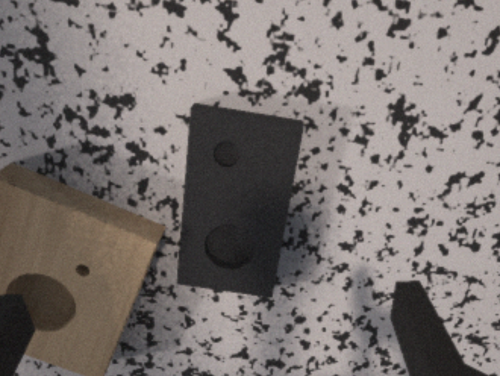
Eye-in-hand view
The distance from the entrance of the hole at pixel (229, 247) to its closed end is 0.6cm.
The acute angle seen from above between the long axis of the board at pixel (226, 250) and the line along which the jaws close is 80 degrees.
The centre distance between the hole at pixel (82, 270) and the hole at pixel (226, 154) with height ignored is 7.9cm.
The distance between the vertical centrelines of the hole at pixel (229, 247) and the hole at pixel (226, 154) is 4.0cm.
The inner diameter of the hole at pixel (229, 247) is 2.1cm.
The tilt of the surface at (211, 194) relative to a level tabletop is 0 degrees.
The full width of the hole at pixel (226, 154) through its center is 1.0cm.
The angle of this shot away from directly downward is 22 degrees.
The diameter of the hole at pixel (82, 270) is 0.6cm.
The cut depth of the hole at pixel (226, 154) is 0.3cm.
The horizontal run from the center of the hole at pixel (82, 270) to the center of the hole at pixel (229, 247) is 6.2cm.
